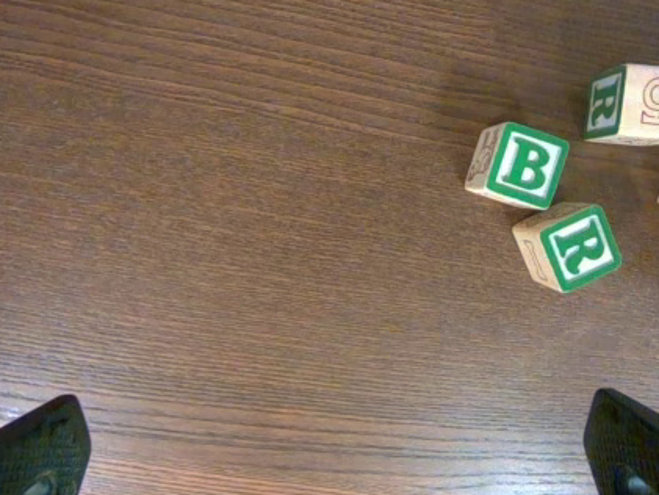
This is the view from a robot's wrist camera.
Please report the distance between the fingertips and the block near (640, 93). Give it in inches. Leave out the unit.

7.7

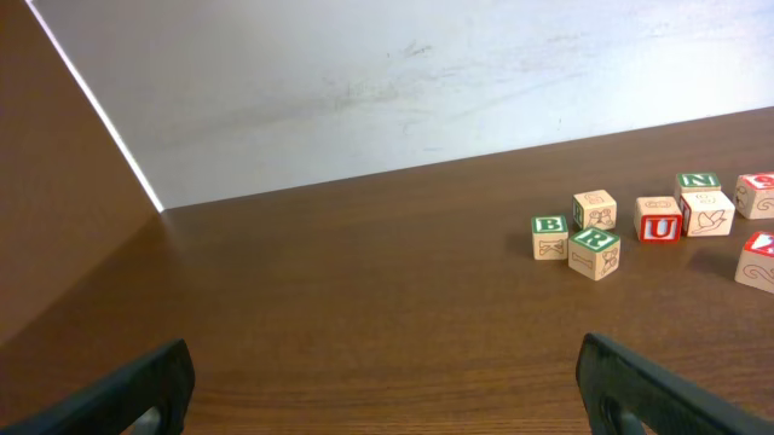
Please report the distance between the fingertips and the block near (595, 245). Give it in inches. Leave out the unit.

11.5

